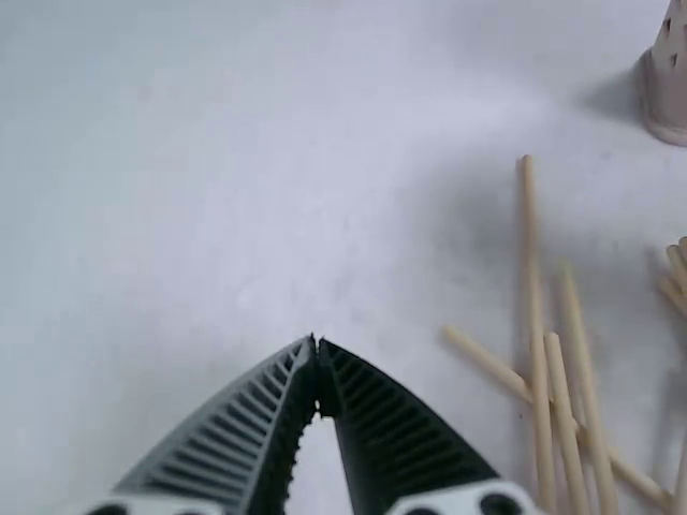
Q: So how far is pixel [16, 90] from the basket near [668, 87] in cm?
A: My estimate is 37.3 centimetres.
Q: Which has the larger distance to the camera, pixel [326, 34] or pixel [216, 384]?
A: The more distant is pixel [326, 34].
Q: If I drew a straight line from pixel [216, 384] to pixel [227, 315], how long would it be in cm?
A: Close to 2.9 centimetres.
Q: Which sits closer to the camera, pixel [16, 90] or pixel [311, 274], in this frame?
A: Pixel [311, 274] is the nearer one.
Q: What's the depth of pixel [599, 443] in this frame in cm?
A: 16.5 centimetres, roughly.
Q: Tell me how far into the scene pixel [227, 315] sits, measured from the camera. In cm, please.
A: 21.2 centimetres.
